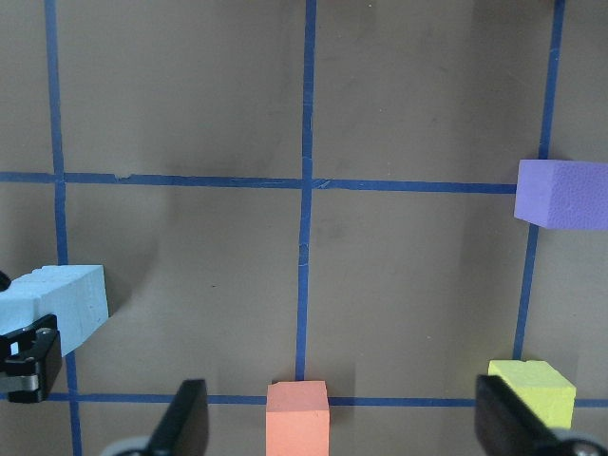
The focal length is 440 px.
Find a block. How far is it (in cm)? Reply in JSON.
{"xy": [296, 404], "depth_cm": 43.9}
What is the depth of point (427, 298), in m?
0.468
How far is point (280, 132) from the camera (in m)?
0.434
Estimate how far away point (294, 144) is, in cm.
43.6
